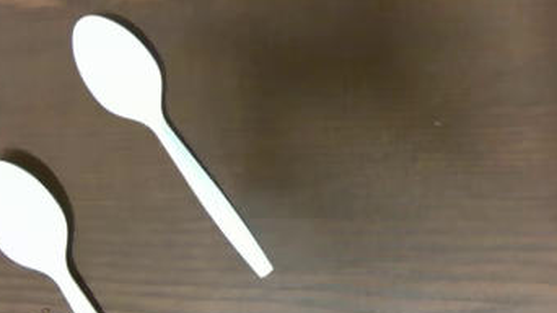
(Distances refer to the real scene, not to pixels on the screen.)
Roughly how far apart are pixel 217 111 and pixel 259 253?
0.265 ft

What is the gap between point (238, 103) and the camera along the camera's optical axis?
11.64 inches

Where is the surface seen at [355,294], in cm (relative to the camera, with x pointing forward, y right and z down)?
(27.4, 4.1, 7.2)

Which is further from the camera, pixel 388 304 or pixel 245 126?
pixel 245 126

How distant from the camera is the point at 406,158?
0.282 metres

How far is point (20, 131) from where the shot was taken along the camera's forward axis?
306 mm

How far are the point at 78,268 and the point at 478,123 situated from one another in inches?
9.01

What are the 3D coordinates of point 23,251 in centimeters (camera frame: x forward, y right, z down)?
(29.3, -13.6, 5.1)

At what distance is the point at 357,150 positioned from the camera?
285mm

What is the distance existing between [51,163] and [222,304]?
12.2 cm

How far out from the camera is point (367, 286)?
274mm

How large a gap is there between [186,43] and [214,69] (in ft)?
0.074

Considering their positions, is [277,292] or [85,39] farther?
[85,39]

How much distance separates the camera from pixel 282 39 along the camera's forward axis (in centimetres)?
29.9

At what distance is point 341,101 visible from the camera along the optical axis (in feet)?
0.952

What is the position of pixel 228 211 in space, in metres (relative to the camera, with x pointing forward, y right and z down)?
(0.287, -0.026, 0.029)

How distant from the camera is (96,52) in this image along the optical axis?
0.997 feet

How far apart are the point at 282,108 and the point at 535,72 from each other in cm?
14.1

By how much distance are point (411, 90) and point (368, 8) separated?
5.3 cm

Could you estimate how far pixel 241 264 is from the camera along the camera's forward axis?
0.282 m
